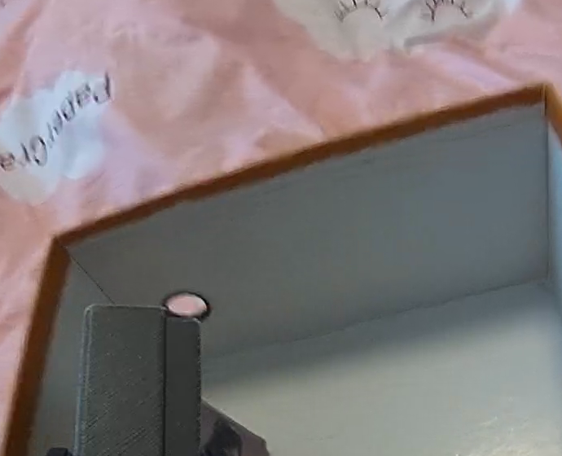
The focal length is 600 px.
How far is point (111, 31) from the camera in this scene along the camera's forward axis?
47.3 cm

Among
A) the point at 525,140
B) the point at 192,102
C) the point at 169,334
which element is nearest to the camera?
the point at 169,334

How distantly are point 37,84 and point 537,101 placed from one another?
408 millimetres

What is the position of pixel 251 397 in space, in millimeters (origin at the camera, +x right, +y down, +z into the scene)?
(-13, 83, 293)

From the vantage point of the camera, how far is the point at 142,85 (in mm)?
425

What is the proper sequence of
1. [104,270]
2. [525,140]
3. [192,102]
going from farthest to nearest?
[192,102], [104,270], [525,140]

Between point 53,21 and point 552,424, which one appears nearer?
point 552,424

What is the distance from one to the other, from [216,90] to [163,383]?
309 millimetres

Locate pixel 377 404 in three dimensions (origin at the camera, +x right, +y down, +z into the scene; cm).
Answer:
(4.7, 7.9, 27.2)

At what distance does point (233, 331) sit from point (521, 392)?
0.476 ft

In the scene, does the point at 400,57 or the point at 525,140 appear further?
the point at 400,57

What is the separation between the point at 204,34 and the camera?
444 millimetres

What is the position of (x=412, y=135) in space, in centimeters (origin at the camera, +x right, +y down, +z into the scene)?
(5.1, -3.6, 22.9)

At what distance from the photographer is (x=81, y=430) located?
0.416 feet

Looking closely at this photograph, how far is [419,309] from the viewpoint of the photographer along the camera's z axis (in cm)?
29.9

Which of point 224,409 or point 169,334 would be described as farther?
point 224,409

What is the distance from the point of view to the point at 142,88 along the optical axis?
16.61 inches

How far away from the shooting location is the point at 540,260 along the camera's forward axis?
27.9cm

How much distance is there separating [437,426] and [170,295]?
0.14 m

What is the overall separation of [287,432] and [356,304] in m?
0.07

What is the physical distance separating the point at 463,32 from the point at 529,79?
0.09 meters

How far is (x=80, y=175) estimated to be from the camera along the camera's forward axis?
0.44 m

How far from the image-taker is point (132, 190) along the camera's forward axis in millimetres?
402
